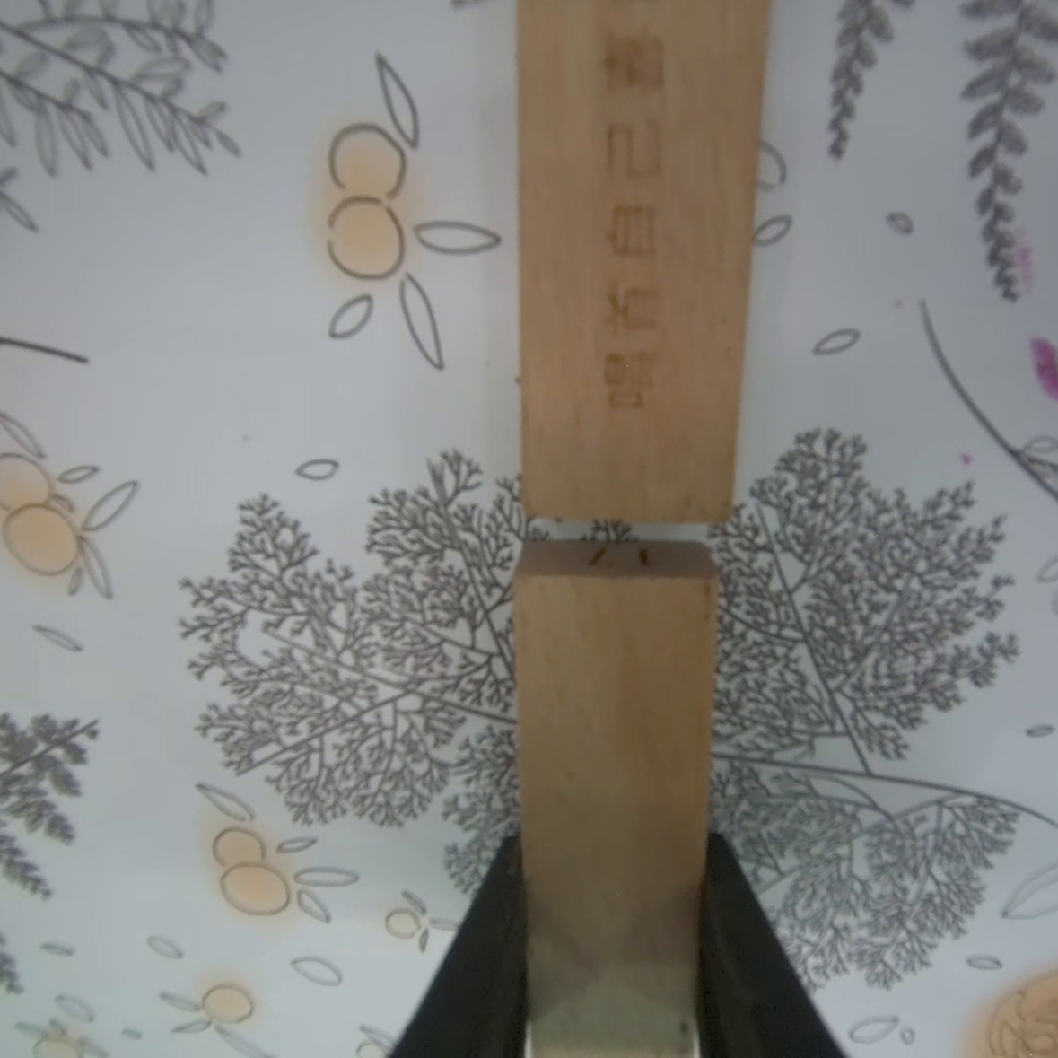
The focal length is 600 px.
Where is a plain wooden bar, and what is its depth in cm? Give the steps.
Location: (616, 607)
Edge pixels: (521, 799), (707, 801)
Apparent span = sqrt((707 - 521)^2 + (801 - 799)^2) = 186 px
Real span ≈ 2.5 cm
Distance from the camera = focal length * real span / apparent span = 600 * 2.5 / 186 = 8.1 cm
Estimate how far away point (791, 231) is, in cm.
7.6
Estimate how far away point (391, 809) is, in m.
0.097
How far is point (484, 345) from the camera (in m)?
0.080
